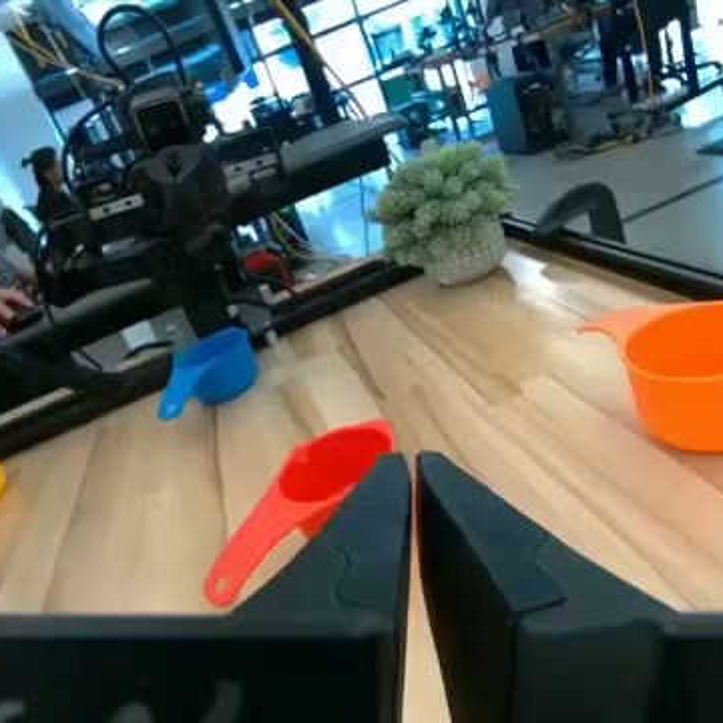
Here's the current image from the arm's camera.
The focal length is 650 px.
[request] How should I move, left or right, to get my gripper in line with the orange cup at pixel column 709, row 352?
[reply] right
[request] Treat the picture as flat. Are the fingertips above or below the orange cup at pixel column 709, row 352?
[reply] below
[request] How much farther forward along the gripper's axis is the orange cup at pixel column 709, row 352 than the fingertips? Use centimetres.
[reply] 26.1 cm
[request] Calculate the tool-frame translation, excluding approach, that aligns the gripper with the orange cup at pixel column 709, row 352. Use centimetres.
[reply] 19.7 cm right, then 7.1 cm down
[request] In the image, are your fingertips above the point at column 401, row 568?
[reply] yes
